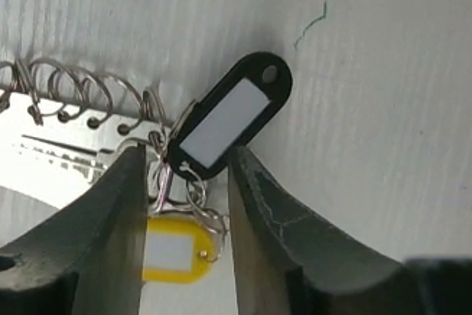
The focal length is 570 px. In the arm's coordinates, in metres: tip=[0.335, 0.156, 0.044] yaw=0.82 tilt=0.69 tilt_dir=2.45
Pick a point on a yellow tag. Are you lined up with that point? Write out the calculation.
Yellow tag: pixel (181, 246)
Spot straight below the gripper: (193, 125)
Error right in the image ≈ -0.004 m
Error up in the image ≈ -0.042 m
Image right, in the arm's axes = (cos(yaw), sin(yaw)) = (cos(0.82), sin(0.82)) = (0.682, 0.731)
Image up, in the arm's axes = (-sin(yaw), cos(yaw)) = (-0.731, 0.682)
Move = error right * image right + error up * image up = -0.004 * (0.682, 0.731) + (-0.042) * (-0.731, 0.682) = (0.028, -0.032) m
Goal = tip + move = (0.335, 0.156) + (0.028, -0.032) = (0.363, 0.124) m
Distance to move = sqrt(0.028^2 + (-0.032)^2) = 0.043 m
Lined up (within 0.02 m)? 0.043 >= 0.02, so no
